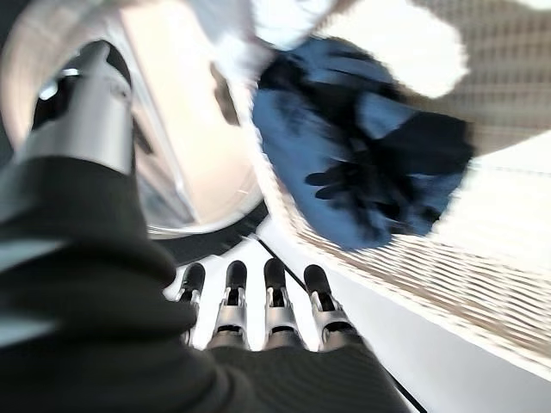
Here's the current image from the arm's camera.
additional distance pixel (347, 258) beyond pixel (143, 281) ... 24.4 cm
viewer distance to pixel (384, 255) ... 28.8 cm
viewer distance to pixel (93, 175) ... 6.3 cm
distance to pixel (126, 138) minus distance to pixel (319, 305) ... -6.1 cm
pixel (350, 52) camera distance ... 21.9 cm
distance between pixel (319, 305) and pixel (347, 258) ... 17.3 cm
